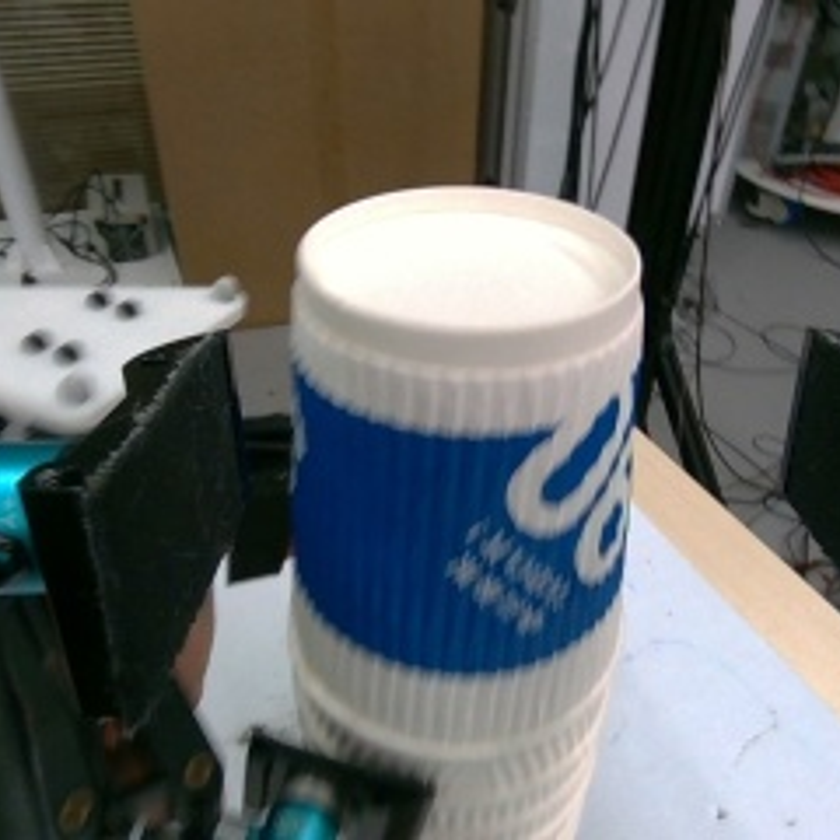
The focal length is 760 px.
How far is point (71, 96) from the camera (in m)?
1.989
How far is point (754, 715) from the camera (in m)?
0.405
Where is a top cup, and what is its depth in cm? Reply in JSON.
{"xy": [467, 285], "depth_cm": 11.9}
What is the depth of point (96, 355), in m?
0.157
